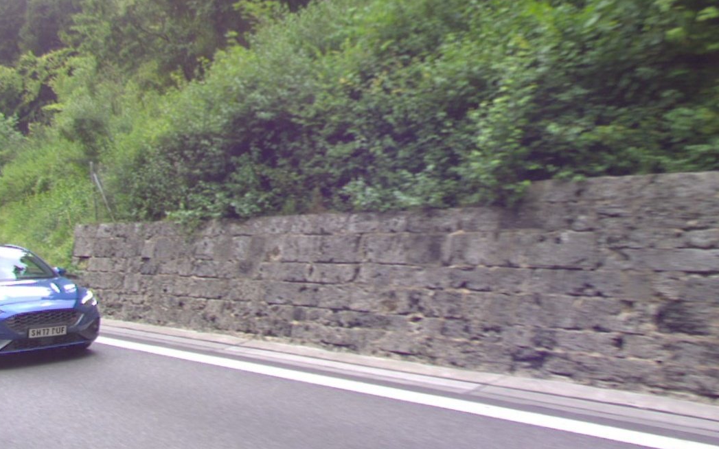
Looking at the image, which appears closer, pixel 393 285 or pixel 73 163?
pixel 393 285

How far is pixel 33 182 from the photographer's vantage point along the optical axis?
26.3m

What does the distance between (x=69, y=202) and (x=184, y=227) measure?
1093cm

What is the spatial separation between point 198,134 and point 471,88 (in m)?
5.00

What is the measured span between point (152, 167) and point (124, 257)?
166 cm

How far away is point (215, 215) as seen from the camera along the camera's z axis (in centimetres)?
1083

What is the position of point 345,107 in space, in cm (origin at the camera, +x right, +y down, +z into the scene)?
(-19, -156, 947)

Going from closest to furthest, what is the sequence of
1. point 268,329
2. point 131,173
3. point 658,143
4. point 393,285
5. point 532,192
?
point 658,143
point 532,192
point 393,285
point 268,329
point 131,173

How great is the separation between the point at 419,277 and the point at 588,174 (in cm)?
215

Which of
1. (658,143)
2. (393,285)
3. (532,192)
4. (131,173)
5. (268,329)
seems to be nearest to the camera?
(658,143)

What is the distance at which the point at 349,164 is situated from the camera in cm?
921

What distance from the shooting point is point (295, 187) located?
33.1ft

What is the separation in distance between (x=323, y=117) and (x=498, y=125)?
288cm

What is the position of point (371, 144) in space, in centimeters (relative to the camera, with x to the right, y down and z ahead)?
(16, -102, 905)

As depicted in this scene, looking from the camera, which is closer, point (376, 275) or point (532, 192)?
point (532, 192)

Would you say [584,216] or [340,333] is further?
[340,333]

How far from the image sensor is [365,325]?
818cm

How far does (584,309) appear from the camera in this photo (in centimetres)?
652

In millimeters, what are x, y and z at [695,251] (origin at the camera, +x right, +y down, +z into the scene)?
(2962, 230, 6000)

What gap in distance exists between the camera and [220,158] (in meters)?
11.0

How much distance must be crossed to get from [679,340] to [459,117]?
3.88 m

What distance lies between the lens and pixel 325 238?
360 inches

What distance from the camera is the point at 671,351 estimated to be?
19.7 feet
